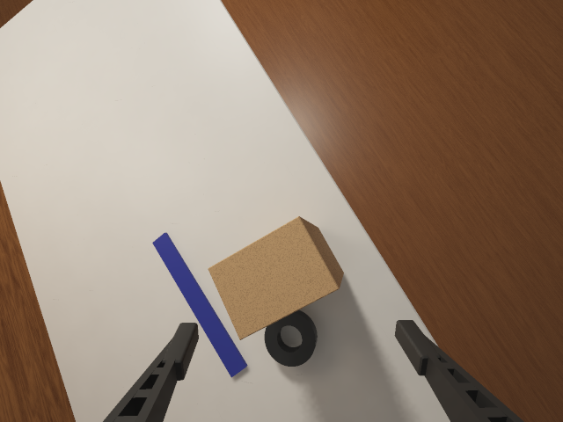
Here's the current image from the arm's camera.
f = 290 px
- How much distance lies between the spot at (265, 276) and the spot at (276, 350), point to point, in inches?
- 6.7 inches
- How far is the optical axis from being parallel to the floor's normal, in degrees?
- 15°
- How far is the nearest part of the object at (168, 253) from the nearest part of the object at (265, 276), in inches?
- 3.4 inches
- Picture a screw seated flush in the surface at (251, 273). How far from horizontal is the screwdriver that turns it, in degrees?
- 90°
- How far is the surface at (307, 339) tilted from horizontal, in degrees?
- 0°
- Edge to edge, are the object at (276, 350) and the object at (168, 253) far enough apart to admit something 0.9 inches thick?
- yes
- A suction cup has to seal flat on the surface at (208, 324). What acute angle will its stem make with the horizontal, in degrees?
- 90°
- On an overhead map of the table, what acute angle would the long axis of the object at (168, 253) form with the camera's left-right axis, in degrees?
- 53°
